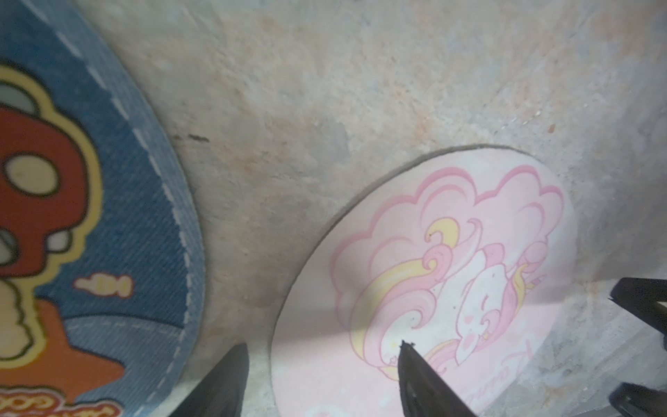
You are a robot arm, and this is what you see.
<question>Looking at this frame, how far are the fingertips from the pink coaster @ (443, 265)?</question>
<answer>62 mm</answer>
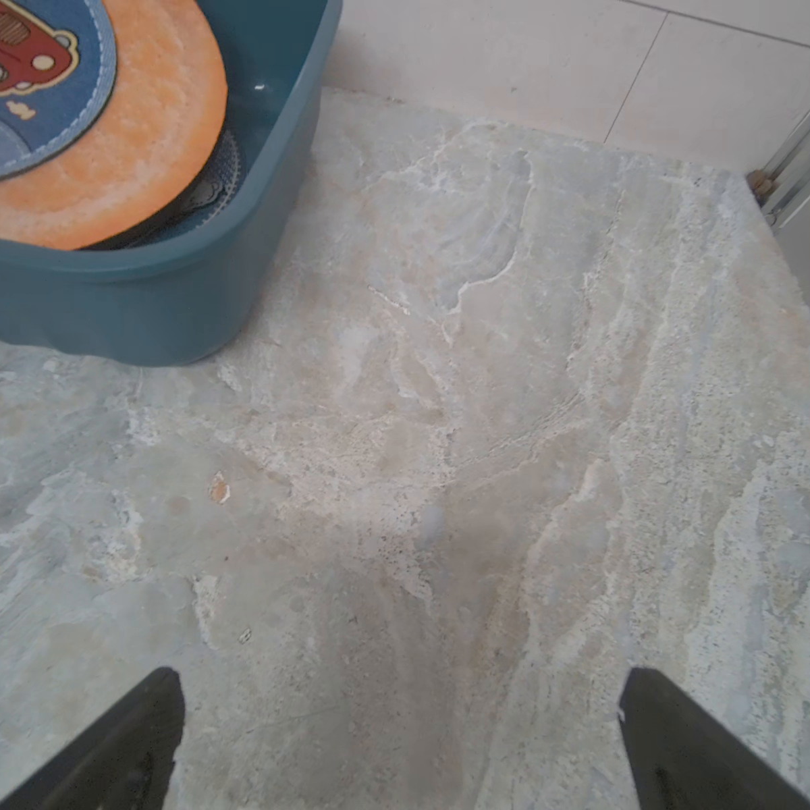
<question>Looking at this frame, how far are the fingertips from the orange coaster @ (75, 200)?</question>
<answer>236 mm</answer>
